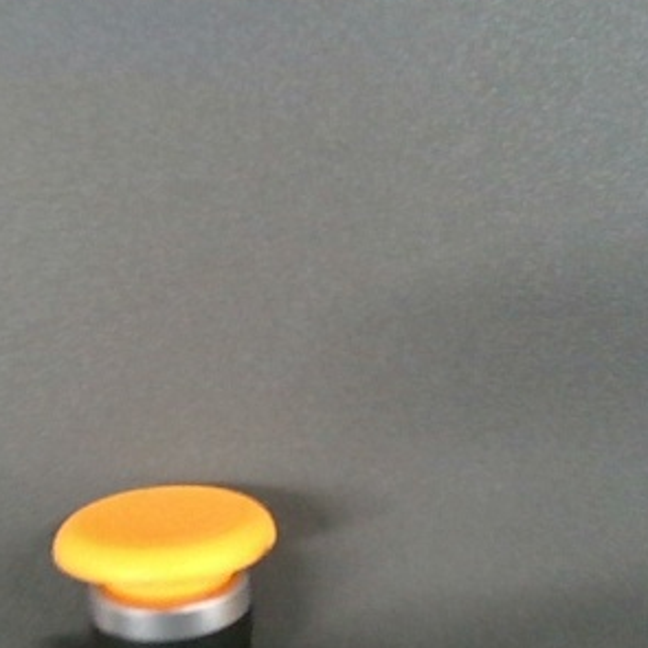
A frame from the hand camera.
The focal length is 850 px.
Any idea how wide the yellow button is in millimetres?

39 mm

